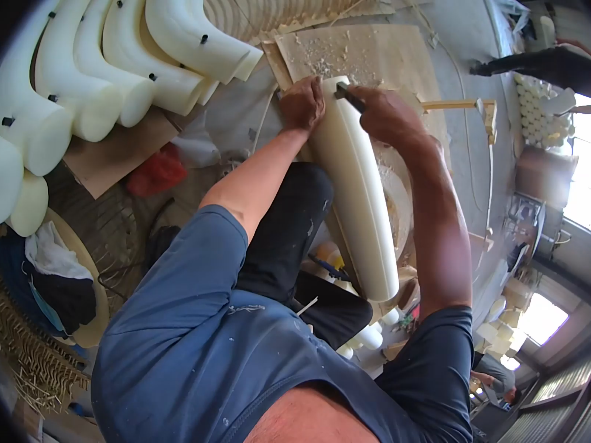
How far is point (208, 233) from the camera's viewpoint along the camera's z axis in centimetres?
24.2

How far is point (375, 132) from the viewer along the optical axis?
281mm

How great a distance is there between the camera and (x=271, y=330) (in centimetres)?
25.1

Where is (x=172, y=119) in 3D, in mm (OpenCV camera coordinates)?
(-469, -387, 708)

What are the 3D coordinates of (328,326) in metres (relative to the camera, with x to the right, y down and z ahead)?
(0.087, 0.289, 0.576)

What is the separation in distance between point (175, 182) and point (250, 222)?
61.7 centimetres

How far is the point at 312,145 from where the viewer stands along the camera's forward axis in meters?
0.496

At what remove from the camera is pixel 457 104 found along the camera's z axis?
50.4 centimetres

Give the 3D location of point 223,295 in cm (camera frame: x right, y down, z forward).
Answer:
(-7.6, 7.7, 22.4)

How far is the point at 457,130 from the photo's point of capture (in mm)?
1279

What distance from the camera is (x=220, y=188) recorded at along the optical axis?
0.307 m

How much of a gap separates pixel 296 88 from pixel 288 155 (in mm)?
142

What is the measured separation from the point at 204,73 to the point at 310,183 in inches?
18.28

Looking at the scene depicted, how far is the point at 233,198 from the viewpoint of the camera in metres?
0.311

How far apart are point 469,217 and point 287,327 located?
2.193 meters

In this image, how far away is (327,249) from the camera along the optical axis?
3.564 feet
